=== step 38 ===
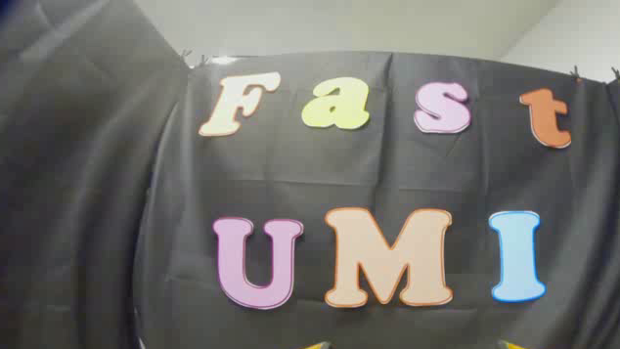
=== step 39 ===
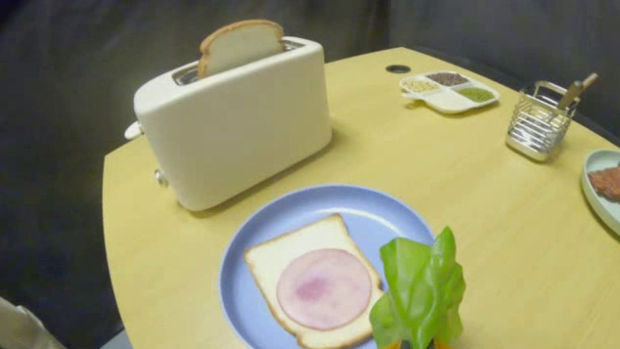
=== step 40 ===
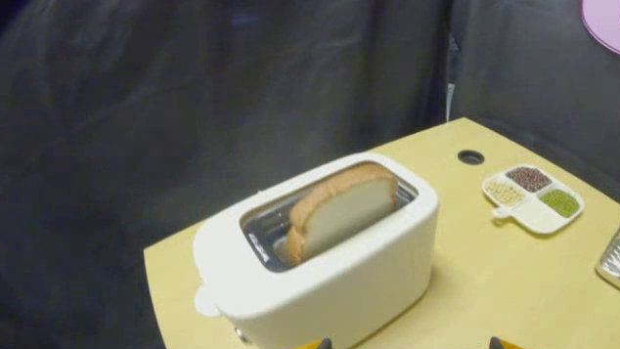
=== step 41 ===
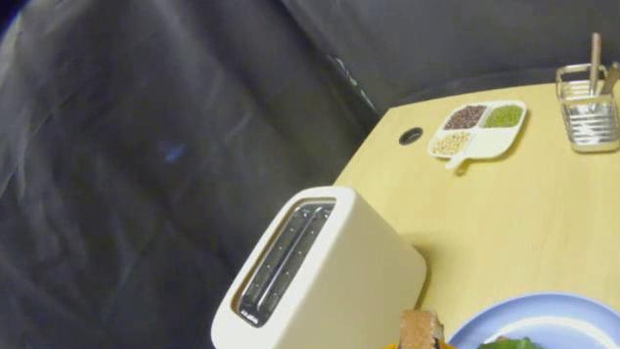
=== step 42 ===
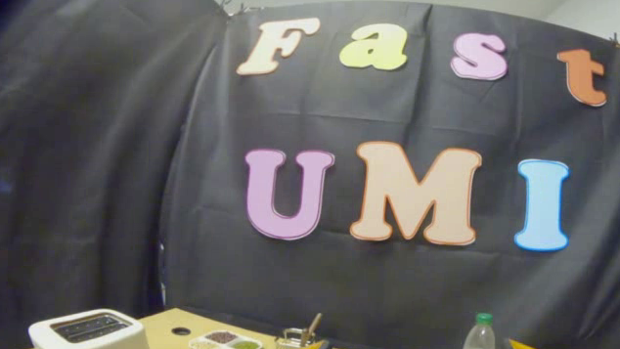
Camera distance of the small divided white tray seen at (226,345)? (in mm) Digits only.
681
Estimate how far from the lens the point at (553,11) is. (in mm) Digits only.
1731
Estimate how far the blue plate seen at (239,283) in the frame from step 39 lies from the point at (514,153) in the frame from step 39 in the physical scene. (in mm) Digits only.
416
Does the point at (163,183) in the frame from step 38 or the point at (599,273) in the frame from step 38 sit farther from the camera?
point at (163,183) in the frame from step 38
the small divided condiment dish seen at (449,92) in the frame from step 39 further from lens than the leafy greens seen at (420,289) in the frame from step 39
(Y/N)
Y
